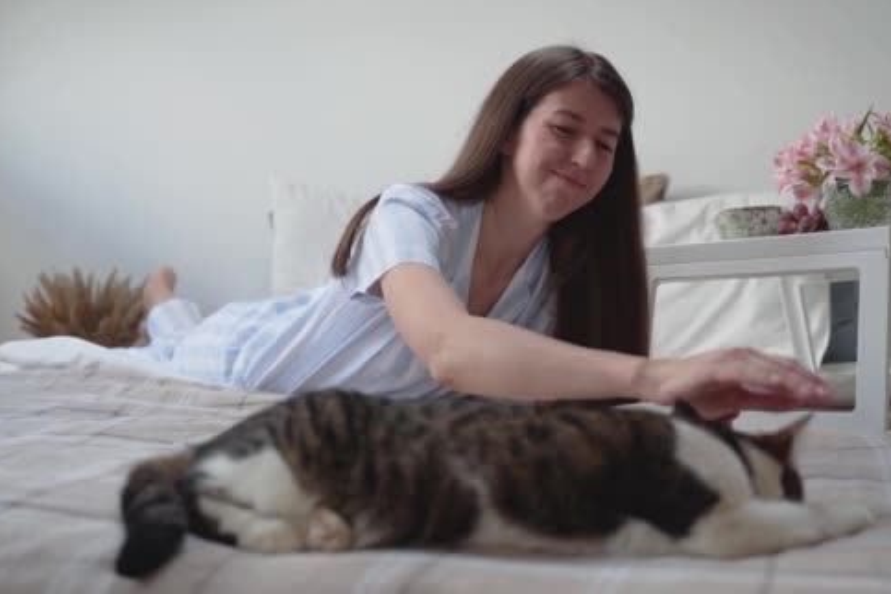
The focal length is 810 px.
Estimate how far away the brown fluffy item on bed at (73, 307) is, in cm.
224.4
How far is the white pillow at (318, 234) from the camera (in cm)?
213.3
